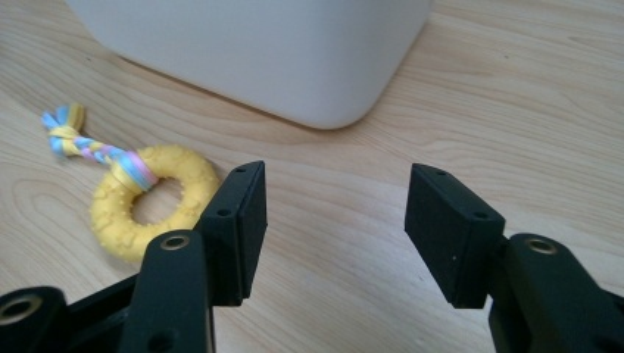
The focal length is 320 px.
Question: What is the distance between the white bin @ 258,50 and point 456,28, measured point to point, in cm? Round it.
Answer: 18

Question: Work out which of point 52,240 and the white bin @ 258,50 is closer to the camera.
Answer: white bin @ 258,50

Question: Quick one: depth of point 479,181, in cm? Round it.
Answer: 18

